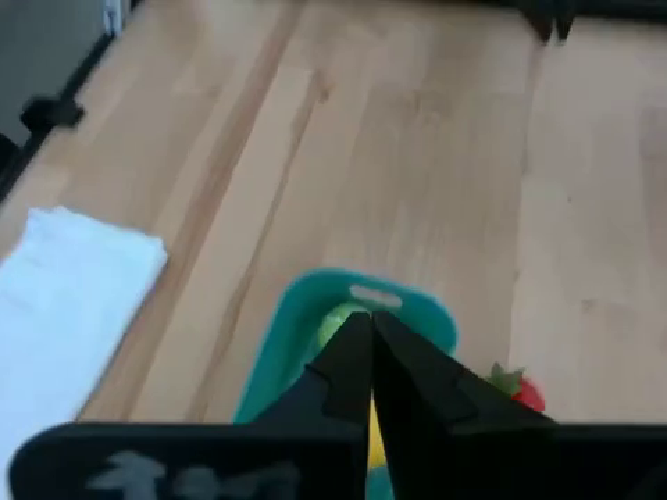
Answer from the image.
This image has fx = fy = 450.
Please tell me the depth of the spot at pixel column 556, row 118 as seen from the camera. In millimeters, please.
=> 398 mm
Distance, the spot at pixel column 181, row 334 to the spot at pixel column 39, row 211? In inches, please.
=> 6 in
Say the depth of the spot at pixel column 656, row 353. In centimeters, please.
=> 30 cm
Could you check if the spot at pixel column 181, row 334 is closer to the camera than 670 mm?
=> Yes
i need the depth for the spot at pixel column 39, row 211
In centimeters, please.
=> 35 cm
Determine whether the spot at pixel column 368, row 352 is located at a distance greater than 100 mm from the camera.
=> No
